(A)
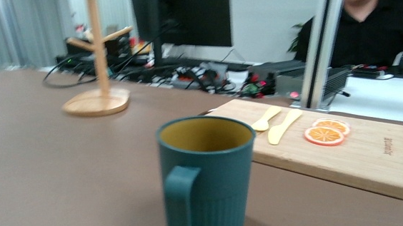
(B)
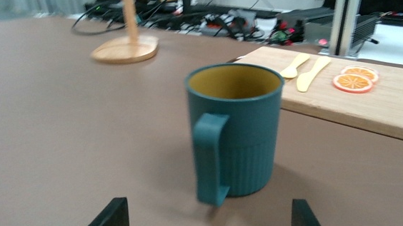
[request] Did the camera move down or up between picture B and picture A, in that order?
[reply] up
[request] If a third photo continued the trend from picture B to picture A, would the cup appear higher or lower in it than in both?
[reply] lower
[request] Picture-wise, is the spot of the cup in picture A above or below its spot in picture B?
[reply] below
